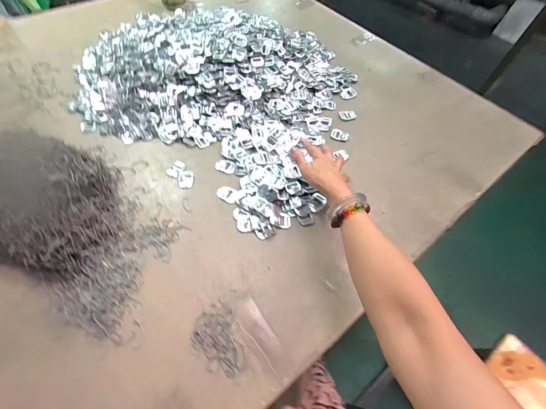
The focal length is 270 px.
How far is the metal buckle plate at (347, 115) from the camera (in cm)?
66.6
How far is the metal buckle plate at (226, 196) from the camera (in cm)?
53.5
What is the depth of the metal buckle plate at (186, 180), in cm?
55.3
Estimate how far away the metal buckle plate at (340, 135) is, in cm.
62.8
